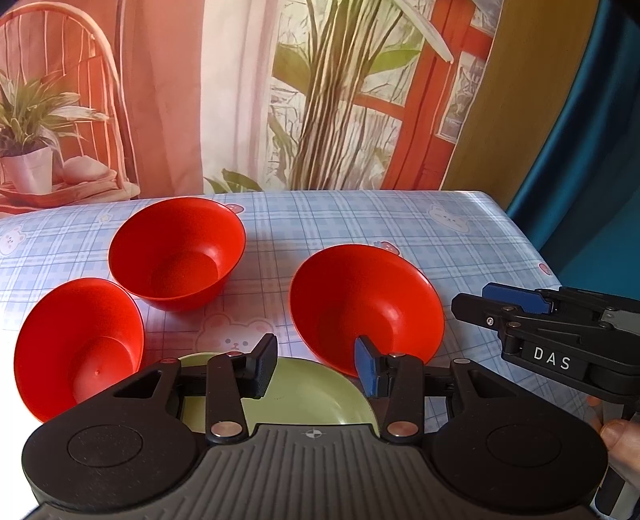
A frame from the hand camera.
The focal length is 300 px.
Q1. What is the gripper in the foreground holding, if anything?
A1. It doesn't appear to be holding anything; its jaws are open in front of the plate.

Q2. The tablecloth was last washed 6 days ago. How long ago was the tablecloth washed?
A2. 6 days ago

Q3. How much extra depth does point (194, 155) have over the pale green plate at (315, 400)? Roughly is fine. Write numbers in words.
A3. twenty centimetres

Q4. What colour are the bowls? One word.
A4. Red

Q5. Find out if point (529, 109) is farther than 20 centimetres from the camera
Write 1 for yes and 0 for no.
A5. 1

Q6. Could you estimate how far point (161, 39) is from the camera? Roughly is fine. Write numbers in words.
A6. twenty-four centimetres

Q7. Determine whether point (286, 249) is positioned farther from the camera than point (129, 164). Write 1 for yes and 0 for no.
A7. 0

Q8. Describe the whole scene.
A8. Three red bowls and a pale green plate sit on a table with a light blue checked cloth. A black gripper is in the foreground, and a second one marked DAS is held by a hand on the right. Behind the table are a printed backdrop with plants and a chair, and a teal curtain.

